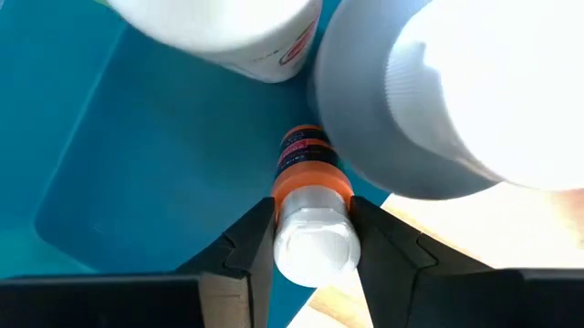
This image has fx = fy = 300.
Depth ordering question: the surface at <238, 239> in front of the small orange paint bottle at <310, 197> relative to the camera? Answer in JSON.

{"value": true}

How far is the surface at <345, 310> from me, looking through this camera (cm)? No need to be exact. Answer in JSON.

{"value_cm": 22}

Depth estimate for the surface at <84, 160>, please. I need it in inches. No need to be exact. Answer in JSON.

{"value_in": 8}

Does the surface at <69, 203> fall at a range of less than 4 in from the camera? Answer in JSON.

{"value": false}

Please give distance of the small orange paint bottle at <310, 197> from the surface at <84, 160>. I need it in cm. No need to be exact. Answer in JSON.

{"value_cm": 19}

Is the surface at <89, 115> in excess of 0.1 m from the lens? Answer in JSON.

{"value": true}

